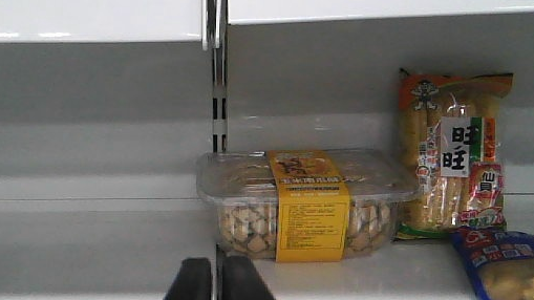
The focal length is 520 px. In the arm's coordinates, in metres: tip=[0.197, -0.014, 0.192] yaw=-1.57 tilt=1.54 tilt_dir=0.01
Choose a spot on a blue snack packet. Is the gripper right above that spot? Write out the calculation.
Blue snack packet: at (508, 294)
Going straight down, the gripper lands: below the picture
Offset right in the picture ≈ 0.259 m
Offset up in the picture ≈ 0.281 m
Picture right, in the arm's axes = (cos(yaw), sin(yaw)) = (cos(-1.57), sin(-1.57)) = (0.001, -1.000)
Picture up, in the arm's axes = (-sin(yaw), cos(yaw)) = (1.000, 0.001)
Move = offset right × picture right + offset up × picture up = 0.259 × (0.001, -1.000) + 0.281 × (1.000, 0.001) = (0.281, -0.259) m
New position = tip + move = (0.197, -0.014) + (0.281, -0.259) = (0.478, -0.273) m
Length of the move = √(0.281² + (-0.259)²) = 0.382 m
Lined up (within 0.02 m)? 0.382 ≥ 0.02, so no
